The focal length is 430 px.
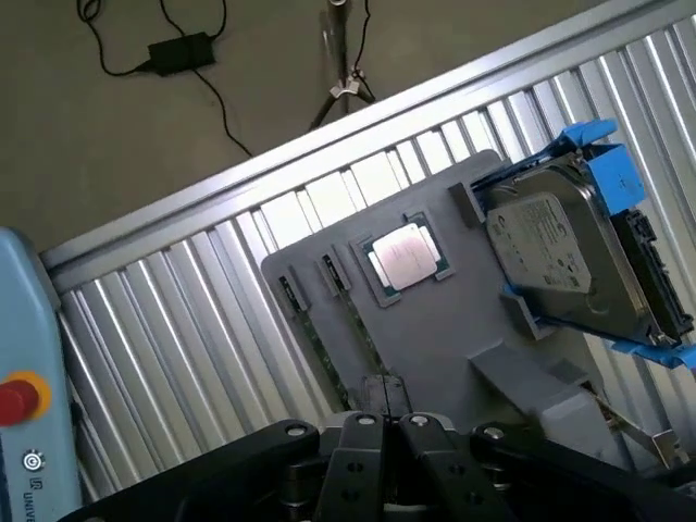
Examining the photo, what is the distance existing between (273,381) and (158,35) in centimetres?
114.9

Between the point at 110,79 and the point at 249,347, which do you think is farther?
the point at 110,79

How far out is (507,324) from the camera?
339 mm

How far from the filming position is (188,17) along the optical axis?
44.50 inches

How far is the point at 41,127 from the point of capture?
1.152 meters

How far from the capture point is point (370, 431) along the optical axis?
4.07 inches

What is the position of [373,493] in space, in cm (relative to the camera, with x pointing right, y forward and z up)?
(0.5, 7.6, -4.1)

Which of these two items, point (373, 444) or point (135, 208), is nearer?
point (373, 444)

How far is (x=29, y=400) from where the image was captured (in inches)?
11.71

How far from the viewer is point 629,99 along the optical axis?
342 millimetres

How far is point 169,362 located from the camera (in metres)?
0.347

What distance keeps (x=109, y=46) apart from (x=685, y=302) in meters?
1.359

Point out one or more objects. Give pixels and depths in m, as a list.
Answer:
- gray holder (434, 337): 0.339 m
- square chip (406, 259): 0.324 m
- hard drive (555, 251): 0.241 m

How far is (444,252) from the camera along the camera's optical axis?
0.327 meters

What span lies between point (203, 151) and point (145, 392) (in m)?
0.927

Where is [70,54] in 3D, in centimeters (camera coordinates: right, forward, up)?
(-74.8, 114.2, 57.0)

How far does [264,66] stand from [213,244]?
3.118ft

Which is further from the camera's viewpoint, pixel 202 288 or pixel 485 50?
pixel 485 50
